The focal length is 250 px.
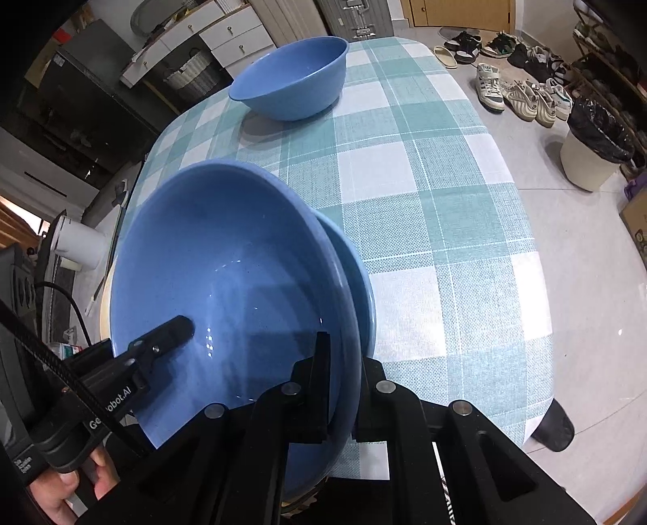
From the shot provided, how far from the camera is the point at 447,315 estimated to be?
0.188 metres

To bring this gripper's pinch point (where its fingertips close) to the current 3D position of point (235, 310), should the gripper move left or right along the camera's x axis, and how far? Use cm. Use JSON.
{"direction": "left", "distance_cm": 7.4}

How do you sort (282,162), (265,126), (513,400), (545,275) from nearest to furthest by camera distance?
(513,400), (282,162), (265,126), (545,275)

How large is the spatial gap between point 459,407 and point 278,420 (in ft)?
0.182

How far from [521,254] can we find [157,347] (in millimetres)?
295

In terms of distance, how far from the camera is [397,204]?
0.734ft

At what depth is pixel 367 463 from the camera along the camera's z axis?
0.562 ft

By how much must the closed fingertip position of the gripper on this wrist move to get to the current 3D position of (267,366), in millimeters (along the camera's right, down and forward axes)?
(-48, 23, 32)

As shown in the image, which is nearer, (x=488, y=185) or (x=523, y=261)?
(x=523, y=261)

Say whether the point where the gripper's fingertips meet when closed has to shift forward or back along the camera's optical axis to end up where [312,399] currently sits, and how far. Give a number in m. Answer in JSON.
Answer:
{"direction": "back", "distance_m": 0.056}

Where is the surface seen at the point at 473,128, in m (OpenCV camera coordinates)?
(0.165, -0.181, 0.220)

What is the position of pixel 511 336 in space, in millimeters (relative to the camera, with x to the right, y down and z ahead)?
(148, 47, 166)

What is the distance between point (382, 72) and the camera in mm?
285

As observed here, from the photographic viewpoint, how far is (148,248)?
0.131m

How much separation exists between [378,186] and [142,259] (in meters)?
0.218

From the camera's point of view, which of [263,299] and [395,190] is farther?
[395,190]

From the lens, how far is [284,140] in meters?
0.292

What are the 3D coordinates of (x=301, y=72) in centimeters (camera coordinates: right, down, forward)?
(-5.1, -32.1, 28.0)

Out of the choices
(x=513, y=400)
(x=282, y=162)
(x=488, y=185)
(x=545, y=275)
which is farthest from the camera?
(x=545, y=275)

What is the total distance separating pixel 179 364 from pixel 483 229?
27.5 centimetres

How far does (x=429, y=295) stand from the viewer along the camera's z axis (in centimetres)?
19.6

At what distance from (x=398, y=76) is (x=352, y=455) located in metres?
0.480

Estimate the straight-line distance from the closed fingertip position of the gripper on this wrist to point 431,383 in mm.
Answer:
102

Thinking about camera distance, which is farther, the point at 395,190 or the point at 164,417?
the point at 395,190

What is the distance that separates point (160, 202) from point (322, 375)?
133 mm

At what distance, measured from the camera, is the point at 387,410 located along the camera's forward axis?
70 mm

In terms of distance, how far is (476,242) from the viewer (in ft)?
0.635
